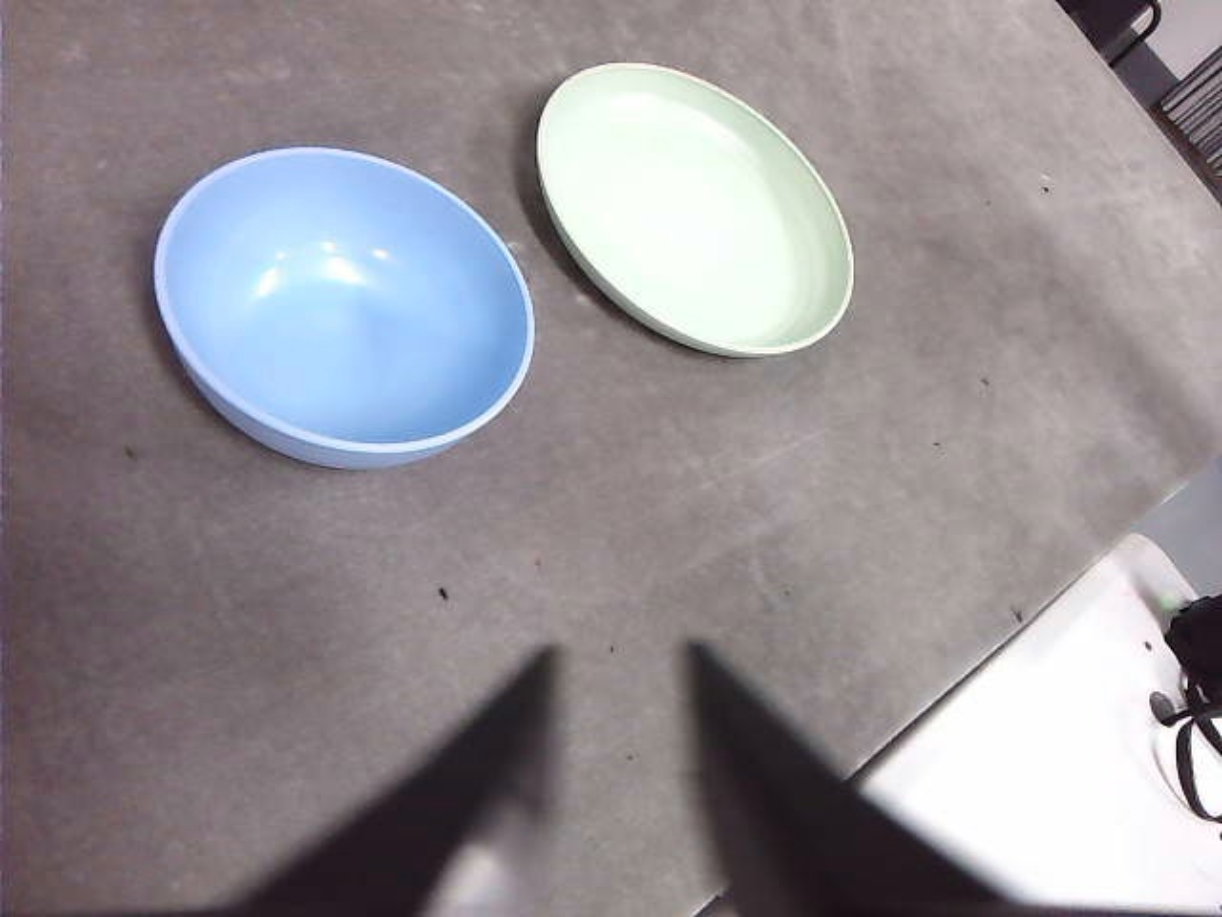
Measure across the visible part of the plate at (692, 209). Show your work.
Actual size: about 19.8 cm
Edges: (562, 83), (818, 339)
Apparent size = sqrt((818 - 562)^2 + (339 - 83)^2) = 362 px
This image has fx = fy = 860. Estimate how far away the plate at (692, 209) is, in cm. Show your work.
Distance from the camera = focal length * actual size / apparent size = 860 * 19.8 / 362 = 47.0 cm
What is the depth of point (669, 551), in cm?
40.1
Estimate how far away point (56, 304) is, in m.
0.329
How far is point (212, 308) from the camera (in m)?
0.328
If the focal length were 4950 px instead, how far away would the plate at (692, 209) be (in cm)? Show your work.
Distance from the camera = focal length * actual size / apparent size = 4950 * 19.8 / 362 = 270.7 cm
